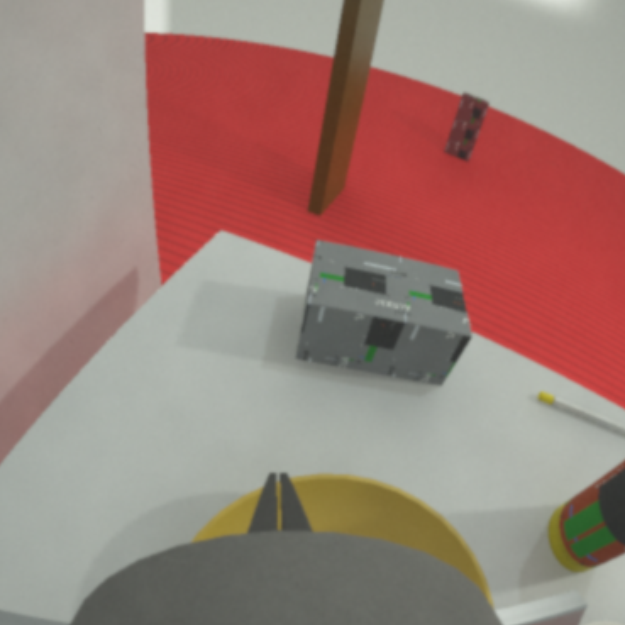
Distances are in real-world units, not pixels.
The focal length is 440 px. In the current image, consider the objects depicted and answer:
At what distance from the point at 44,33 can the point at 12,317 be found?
247 mm

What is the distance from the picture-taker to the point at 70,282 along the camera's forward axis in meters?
0.397

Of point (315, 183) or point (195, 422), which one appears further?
point (315, 183)

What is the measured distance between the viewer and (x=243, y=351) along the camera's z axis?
34.6 cm

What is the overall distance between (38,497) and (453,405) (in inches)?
12.54

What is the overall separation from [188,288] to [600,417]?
40.4 centimetres

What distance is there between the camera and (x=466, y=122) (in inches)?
93.91

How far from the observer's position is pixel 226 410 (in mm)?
305

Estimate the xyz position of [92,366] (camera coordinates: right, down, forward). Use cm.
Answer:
(-17.1, 3.9, 31.1)

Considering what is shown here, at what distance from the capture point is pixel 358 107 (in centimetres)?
163.3

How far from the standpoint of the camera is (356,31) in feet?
4.081

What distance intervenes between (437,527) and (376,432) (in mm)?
93

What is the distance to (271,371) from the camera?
0.337 m

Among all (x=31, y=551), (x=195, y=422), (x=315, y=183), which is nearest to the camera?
(x=31, y=551)

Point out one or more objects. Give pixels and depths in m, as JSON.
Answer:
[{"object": "box", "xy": [383, 314], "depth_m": 0.310}, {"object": "pencil", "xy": [588, 415], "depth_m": 0.350}]

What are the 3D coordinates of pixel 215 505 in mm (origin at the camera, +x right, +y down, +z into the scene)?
(-60, 121, 254)

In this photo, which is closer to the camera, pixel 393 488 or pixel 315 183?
pixel 393 488

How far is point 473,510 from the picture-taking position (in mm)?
278
